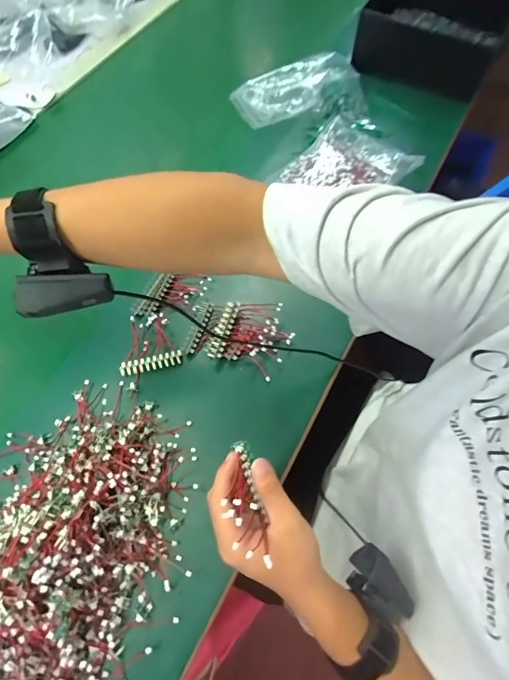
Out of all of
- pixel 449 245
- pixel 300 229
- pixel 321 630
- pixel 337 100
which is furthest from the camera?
pixel 337 100

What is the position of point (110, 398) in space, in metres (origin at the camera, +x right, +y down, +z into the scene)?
(-0.170, 0.069, 0.444)

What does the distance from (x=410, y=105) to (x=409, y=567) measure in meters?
0.768

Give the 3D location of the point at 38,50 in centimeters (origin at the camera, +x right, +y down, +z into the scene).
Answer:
(-44.4, -59.4, 77.5)

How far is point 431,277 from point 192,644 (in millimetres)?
380

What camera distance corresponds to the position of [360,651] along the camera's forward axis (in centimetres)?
30.5

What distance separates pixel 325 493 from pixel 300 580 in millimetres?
215

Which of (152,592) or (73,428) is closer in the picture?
(152,592)

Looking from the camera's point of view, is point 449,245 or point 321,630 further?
point 321,630

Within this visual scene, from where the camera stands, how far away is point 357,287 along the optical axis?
0.858 feet

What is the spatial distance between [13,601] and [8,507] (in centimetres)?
8.6

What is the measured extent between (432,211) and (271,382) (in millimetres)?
261

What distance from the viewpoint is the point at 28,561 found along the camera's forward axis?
31.9 centimetres

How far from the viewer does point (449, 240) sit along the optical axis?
0.231m

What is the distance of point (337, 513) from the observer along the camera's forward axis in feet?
1.628

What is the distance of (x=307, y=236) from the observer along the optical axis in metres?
0.262

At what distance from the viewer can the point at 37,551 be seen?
32.8 cm

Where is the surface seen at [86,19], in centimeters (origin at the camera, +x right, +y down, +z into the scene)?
(-35.5, -67.5, 79.5)

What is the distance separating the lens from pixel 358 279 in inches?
10.11

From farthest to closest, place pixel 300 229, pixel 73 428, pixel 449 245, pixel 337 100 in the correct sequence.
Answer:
pixel 337 100 → pixel 73 428 → pixel 300 229 → pixel 449 245

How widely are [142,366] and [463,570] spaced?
1.194 feet

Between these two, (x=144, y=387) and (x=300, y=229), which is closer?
(x=300, y=229)

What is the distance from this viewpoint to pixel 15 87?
2.524 ft
